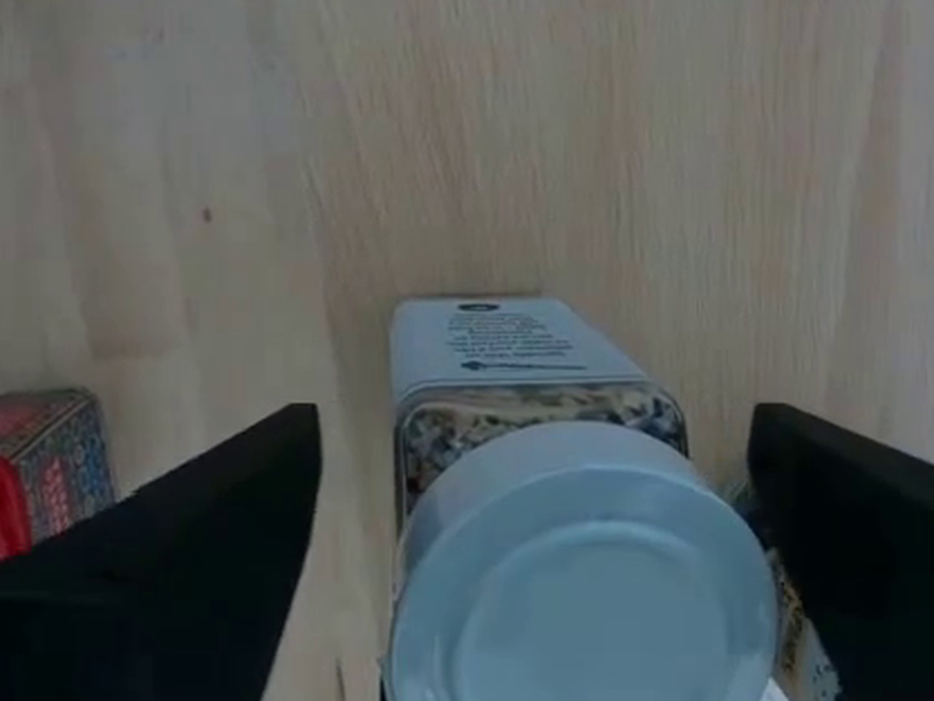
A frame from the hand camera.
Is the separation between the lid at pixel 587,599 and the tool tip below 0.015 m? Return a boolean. False
